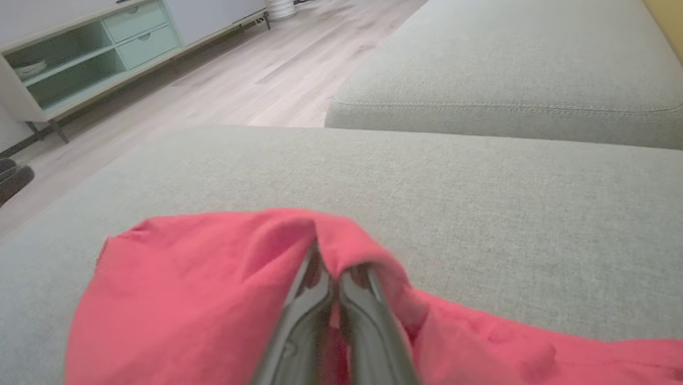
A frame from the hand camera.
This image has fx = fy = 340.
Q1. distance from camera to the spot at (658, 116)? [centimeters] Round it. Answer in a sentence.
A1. The distance from the camera to the spot at (658, 116) is 43 centimeters.

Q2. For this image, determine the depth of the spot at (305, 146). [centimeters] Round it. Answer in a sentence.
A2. The camera is separated from the spot at (305, 146) by 43 centimeters.

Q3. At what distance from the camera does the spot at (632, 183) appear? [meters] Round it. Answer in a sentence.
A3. The camera sees the spot at (632, 183) at a depth of 0.27 meters.

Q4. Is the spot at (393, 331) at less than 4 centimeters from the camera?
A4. No

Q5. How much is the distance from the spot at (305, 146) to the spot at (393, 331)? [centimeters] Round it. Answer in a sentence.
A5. Measured point to point, the spot at (305, 146) and the spot at (393, 331) are 38 centimeters apart.

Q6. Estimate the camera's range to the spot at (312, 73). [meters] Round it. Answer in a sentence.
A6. The spot at (312, 73) is at a depth of 1.87 meters.

